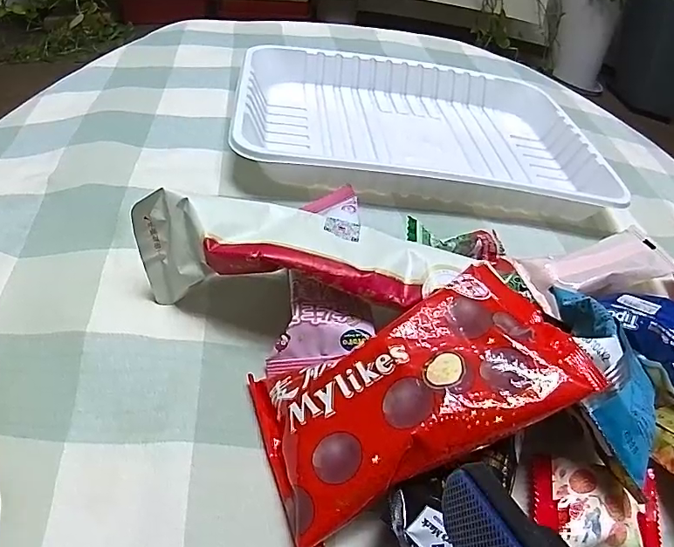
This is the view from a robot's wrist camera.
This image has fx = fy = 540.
What's the distance from my viewpoint to the spot at <386, 313>, in cm?
Around 24.1 centimeters

Is it the spot at <259, 345> or the spot at <54, 24> that's closer to the camera?
The spot at <259, 345>

Ranking the spot at <399, 324> and the spot at <189, 265> by distance from the camera, which comes out farther?
The spot at <189, 265>

Taking 8 centimeters as the threshold, is the spot at <616, 434> beyond it from the camera?
Yes

Find the depth of the spot at <355, 278>. Report lengths in cm.
Around 22.9 centimeters

